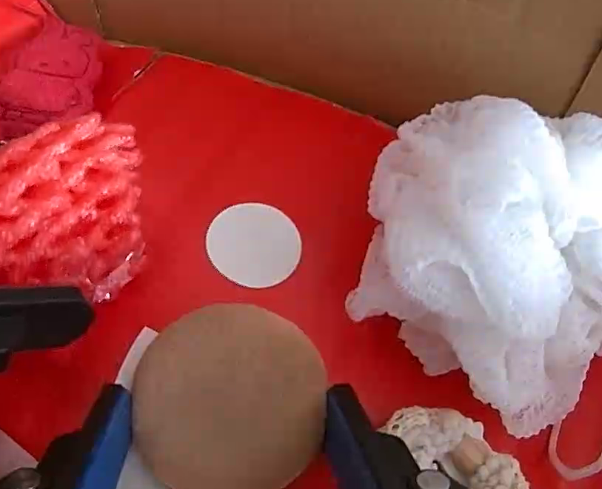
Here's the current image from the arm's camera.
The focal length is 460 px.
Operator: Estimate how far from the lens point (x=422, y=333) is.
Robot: In this image, the depth of point (x=422, y=333) is roughly 12.2 centimetres.
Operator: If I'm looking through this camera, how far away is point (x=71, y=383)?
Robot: Point (x=71, y=383) lies at roughly 11.5 centimetres from the camera.
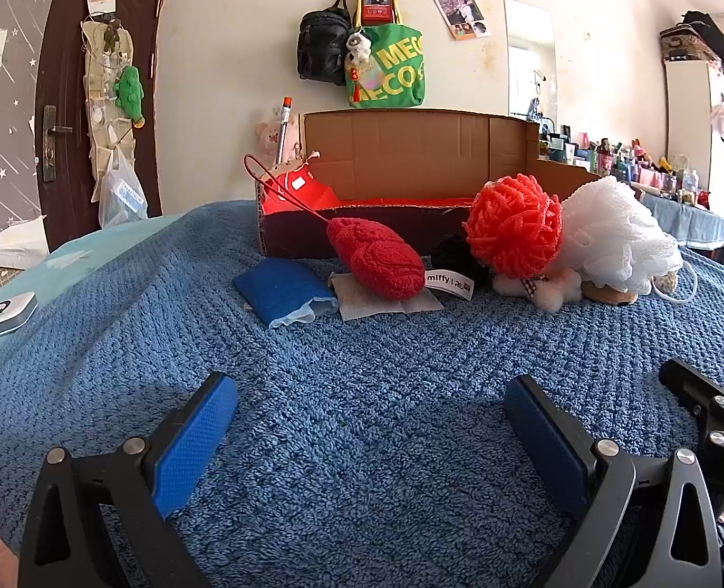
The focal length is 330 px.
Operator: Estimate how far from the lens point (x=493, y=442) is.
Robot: In this image, the depth of point (x=493, y=442) is roughly 8.9 centimetres.
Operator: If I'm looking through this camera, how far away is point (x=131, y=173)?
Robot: Point (x=131, y=173) lies at roughly 92.2 centimetres from the camera.
